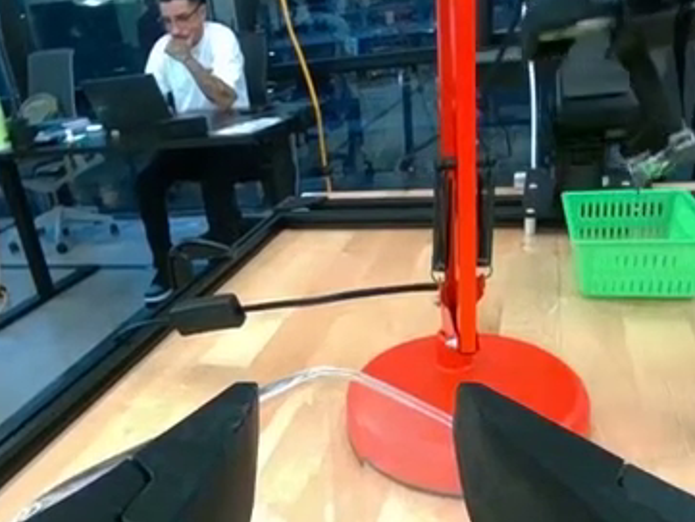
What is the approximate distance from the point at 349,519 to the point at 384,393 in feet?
0.29

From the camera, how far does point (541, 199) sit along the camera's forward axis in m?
0.76

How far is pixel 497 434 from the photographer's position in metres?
0.09

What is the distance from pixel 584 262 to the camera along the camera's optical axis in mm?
550

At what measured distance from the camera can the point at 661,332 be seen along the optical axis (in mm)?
502

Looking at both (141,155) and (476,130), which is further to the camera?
(141,155)

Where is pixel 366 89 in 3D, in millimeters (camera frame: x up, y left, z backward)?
(934, -95, -3498)

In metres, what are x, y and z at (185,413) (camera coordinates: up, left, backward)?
(-0.112, 0.120, -0.445)

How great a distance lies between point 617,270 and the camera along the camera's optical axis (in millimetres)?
545

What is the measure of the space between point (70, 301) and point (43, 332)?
339 mm

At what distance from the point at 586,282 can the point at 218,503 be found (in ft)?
1.74

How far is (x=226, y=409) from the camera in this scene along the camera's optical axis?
0.09 m

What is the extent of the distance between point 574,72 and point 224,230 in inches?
79.90

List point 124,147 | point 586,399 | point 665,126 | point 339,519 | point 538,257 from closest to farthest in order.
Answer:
point 339,519, point 586,399, point 665,126, point 538,257, point 124,147

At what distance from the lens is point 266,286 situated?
66.6cm

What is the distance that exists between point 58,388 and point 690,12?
0.53 metres

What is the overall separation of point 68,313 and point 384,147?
6.204ft

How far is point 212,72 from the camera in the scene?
2522 mm

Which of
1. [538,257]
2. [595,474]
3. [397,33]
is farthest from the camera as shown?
[397,33]

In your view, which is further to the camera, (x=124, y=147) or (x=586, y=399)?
(x=124, y=147)

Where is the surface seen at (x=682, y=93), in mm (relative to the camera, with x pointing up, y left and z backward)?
(117, -233, -463)

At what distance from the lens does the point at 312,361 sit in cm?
50.7

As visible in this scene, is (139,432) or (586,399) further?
(139,432)
